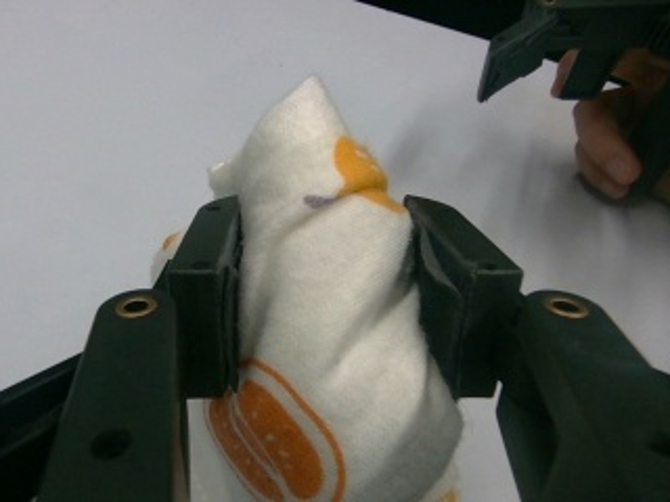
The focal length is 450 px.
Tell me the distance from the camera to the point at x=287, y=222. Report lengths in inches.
approximately 3.6 inches

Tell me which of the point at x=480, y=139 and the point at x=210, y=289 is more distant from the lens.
the point at x=480, y=139

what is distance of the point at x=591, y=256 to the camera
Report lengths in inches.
approximately 9.7 inches

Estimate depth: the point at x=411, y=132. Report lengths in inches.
approximately 11.8 inches

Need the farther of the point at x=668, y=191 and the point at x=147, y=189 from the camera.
the point at x=668, y=191

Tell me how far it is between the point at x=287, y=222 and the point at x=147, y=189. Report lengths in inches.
approximately 5.8 inches

